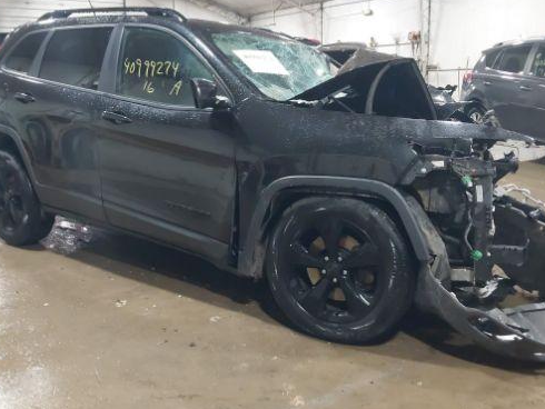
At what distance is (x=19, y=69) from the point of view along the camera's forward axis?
3.79 m

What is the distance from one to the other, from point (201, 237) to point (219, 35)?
1.19m

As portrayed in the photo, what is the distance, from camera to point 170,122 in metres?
2.89

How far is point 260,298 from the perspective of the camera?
3.15 meters

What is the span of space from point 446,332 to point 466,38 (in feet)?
44.4

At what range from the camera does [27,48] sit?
379 cm

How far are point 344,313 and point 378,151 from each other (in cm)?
82

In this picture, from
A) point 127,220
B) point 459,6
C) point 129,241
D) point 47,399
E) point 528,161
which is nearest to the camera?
point 47,399

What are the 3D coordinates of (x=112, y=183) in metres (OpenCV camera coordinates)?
(-0.98, -0.13, 3.19)

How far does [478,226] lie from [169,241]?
66.6 inches

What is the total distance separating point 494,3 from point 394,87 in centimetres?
1281

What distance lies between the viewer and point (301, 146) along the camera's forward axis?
2535 millimetres

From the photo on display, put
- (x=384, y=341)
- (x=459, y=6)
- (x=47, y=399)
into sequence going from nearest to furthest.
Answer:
(x=47, y=399) → (x=384, y=341) → (x=459, y=6)

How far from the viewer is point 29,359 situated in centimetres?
247

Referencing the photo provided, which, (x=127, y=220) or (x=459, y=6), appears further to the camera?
(x=459, y=6)

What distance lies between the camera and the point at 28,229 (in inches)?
154

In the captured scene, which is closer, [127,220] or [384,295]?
[384,295]

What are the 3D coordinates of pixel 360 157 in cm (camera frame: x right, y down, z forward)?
(41, -22, 241)

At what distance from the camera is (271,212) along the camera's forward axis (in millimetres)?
2659

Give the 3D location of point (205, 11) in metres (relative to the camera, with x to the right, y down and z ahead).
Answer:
(-2.81, -8.06, 21.60)

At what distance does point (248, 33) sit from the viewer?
10.8 ft

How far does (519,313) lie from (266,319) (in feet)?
4.20

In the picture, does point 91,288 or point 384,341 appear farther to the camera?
point 91,288
